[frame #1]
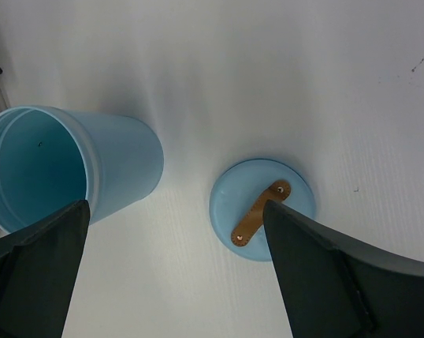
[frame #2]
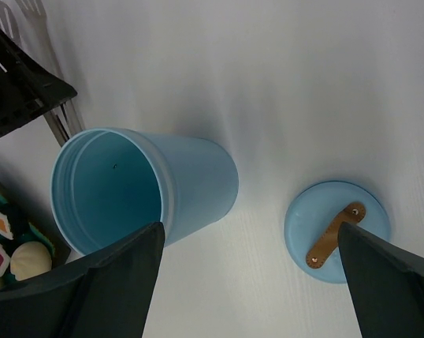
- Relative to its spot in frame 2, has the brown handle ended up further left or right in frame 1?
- left
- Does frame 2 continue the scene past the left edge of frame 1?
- yes
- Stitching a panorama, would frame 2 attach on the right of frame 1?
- no
